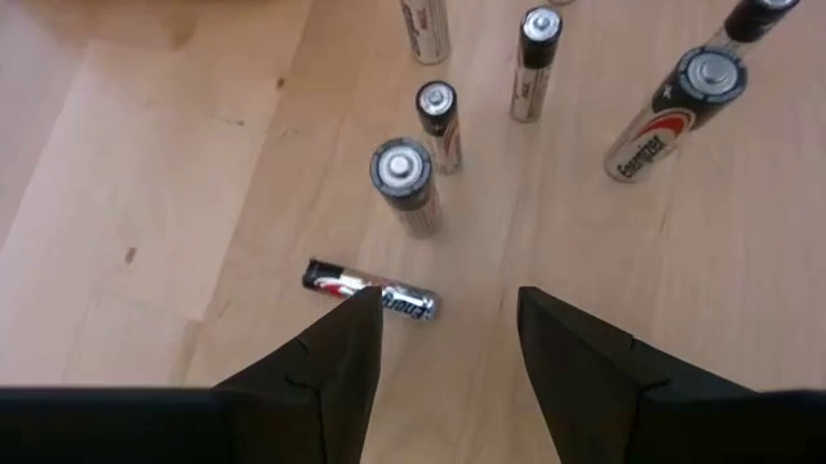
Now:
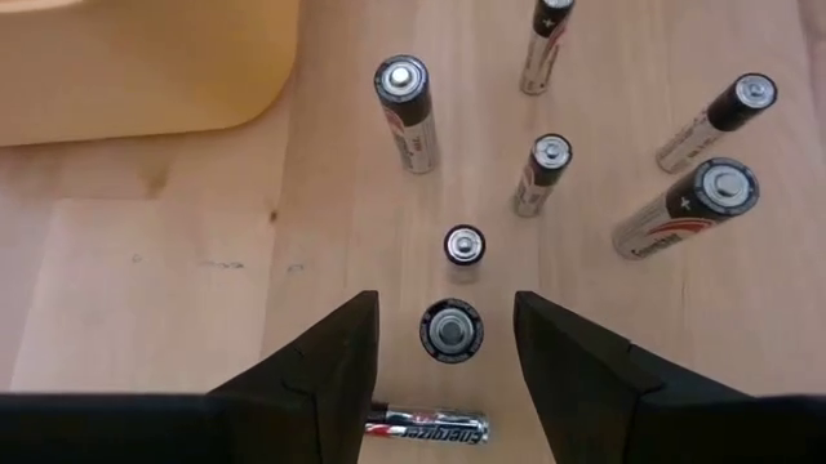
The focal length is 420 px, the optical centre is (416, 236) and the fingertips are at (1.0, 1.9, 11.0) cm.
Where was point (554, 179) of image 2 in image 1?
[544, 59]
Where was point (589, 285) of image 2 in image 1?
[570, 203]
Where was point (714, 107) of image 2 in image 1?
[735, 12]
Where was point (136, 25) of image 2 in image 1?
out of view
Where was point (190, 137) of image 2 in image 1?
out of view
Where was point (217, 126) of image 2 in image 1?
out of view
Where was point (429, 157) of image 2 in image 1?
[436, 43]
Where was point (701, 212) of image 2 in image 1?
[681, 100]
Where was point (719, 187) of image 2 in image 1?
[704, 74]
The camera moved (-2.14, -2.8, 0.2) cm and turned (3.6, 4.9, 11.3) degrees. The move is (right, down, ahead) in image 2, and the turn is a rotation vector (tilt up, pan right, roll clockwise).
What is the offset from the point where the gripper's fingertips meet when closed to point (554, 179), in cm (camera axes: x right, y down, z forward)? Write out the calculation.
Match in image 1: (544, 59)
Lens distortion: small
With the camera's turn undone = (544, 59) rotated by (-3.6, -4.9, -11.3) degrees = (470, 75)
Parallax in y = 75 − 179 = -104 px
Pixels from centre = 75 − 236 = -161 px
Depth = (focal length × move down − pixels from centre × move ahead) ÷ parallax = (420 × (-2.8) − (-161) × 0.2) ÷ (-104) = (-1176 − (-32.2)) ÷ (-104) = -1143.8 ÷ (-104) = 11.0 cm
Right of the camera = (x − centre x) × depth ÷ focal length = (554 − 416) × 11.0 ÷ 420 = 3.6 cm
Down from the camera = (y − centre y) × depth ÷ focal length = (179 − 236) × 11.0 ÷ 420 = -1.5 cm
From the fingertips = (right, down, depth) − fingertips = (3.6, -1.5, 11.0) − (1.0, 1.9, 11.0) = (2.6, -3.4, 0.0) cm
If I closed now, would that point be between the fingertips? no
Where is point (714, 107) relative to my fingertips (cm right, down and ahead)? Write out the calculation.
Match in image 1: (735, 12)
Lens distortion: small
With the camera's turn undone = (735, 12) rotated by (-3.6, -4.9, -11.3) degrees = (630, 6)
Parallax in y = 6 − 107 = -101 px
Pixels from centre = 6 − 236 = -230 px
Depth = (focal length × move down − pixels from centre × move ahead) ÷ parallax = (420 × (-2.8) − (-230) × 0.2) ÷ (-101) = (-1176 − (-46)) ÷ (-101) = -1130 ÷ (-101) = 11.2 cm
Right of the camera ≈ 8.1 cm
Down from the camera ≈ -3.5 cm
From the fingertips = (right, down, depth) − fingertips = (8.1, -3.5, 11.2) − (1.0, 1.9, 11.0) = (7.1, -5.4, 0.2) cm
If I closed now, would that point be between the fingertips? no
